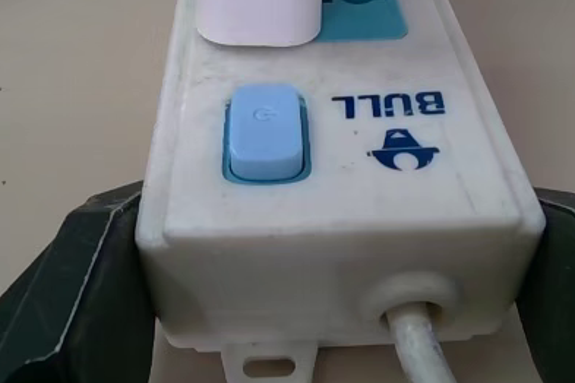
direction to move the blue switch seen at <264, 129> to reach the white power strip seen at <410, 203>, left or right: right
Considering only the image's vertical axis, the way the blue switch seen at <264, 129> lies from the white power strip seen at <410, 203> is up.
